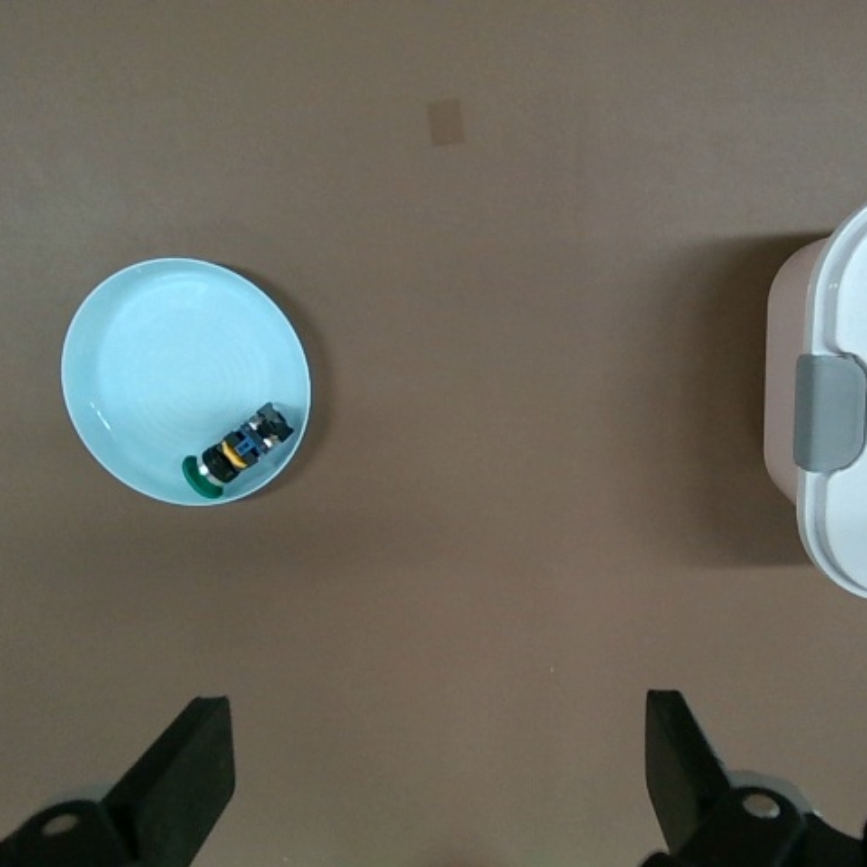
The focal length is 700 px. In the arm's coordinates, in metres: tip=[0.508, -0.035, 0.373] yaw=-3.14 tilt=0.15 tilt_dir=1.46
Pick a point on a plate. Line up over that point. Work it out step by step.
Plate: pixel (179, 347)
Spot straight below the gripper: (482, 405)
Gap right in the image ≈ -0.227 m
Gap up in the image ≈ 0.049 m
Image right, in the arm's axes = (cos(yaw), sin(yaw)) = (cos(-3.14), sin(-3.14)) = (-1.000, -0.002)
Image up, in the arm's axes = (-sin(yaw), cos(yaw)) = (0.002, -1.000)
Move = gap right · image right + gap up · image up = -0.227 · (-1.000, -0.002) + 0.049 · (0.002, -1.000) = (0.227, -0.049) m
New position = tip + move = (0.508, -0.035) + (0.227, -0.049) = (0.735, -0.084) m
Length of the move = √(0.227² + (-0.049)²) = 0.232 m
Lined up before moving (within 0.02 m)? 0.232 ≥ 0.02, so no
